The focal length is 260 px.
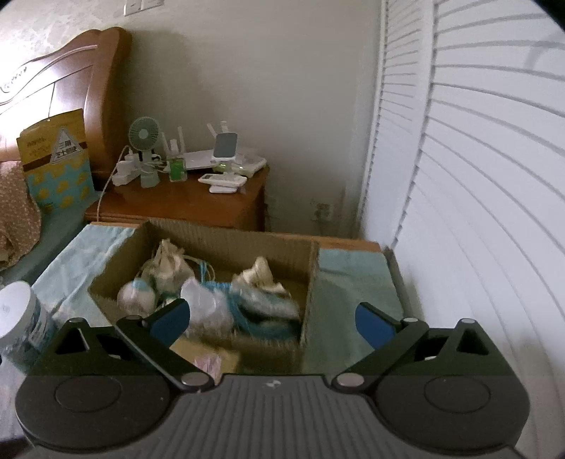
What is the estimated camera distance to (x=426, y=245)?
0.946 ft

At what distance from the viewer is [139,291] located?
239 millimetres

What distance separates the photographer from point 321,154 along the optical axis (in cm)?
83.8

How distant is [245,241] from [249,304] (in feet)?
0.272

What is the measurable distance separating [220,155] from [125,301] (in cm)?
52.2

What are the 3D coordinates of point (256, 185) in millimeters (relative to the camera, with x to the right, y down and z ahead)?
(-48, -162, 727)

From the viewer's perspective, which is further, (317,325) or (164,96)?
(164,96)

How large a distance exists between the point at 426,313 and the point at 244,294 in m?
0.210

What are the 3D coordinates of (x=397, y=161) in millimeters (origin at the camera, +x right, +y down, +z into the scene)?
(263, -175, 498)

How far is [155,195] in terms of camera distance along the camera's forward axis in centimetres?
67.0

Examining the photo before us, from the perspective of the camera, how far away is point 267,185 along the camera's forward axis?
3.055ft

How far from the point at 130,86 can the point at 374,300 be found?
1027 mm

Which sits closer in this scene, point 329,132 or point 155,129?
point 155,129

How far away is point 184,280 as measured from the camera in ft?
0.920

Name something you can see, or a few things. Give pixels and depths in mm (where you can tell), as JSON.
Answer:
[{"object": "white-lidded jar", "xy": [13, 311]}, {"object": "wooden nightstand", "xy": [184, 204], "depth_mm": 626}, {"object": "beige drawstring pouch", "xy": [169, 265], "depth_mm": 287}, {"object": "crumpled white cloth", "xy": [261, 275], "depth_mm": 296}, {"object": "open cardboard box", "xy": [230, 240], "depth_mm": 311}]

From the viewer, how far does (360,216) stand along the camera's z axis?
0.863 metres

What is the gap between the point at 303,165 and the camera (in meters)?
0.869

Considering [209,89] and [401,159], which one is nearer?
[401,159]
